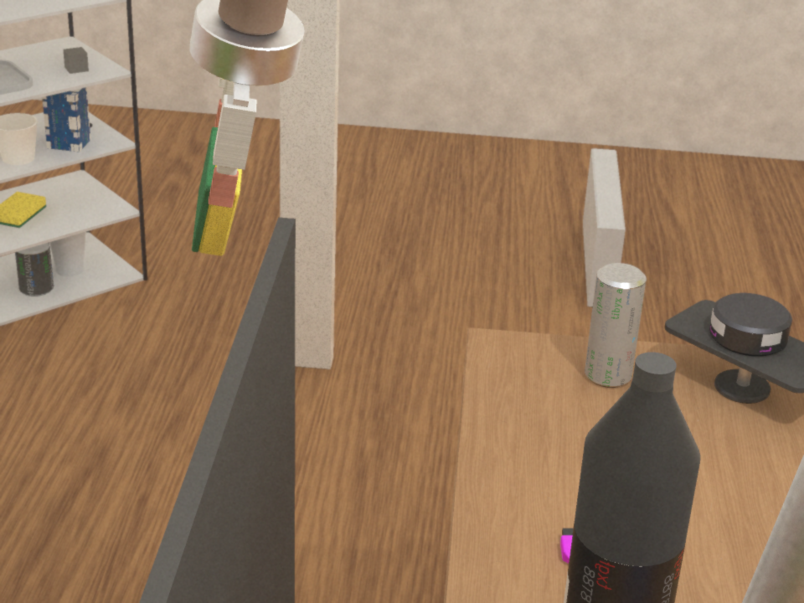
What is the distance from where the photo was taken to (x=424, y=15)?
3756mm

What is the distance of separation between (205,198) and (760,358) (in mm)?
684

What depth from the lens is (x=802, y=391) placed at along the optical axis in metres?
1.466

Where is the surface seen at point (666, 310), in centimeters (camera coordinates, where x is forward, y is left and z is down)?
(310.9, -58.6, 2.0)

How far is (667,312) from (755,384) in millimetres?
1549

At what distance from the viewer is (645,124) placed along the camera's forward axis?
384.3cm

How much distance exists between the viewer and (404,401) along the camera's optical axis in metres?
2.759

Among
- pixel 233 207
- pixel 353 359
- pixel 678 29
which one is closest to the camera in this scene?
pixel 233 207

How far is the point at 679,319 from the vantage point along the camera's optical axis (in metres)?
1.574

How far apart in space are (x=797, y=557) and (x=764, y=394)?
740 mm

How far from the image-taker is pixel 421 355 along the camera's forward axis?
2.907 meters

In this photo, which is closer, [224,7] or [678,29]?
[224,7]

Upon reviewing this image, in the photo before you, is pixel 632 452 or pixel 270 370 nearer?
pixel 632 452

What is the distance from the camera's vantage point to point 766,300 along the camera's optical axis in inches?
60.96

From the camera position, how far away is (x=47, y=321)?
296.5 cm

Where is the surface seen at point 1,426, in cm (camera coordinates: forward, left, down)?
(263.3, 75.3, 23.5)

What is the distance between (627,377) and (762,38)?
7.783 feet

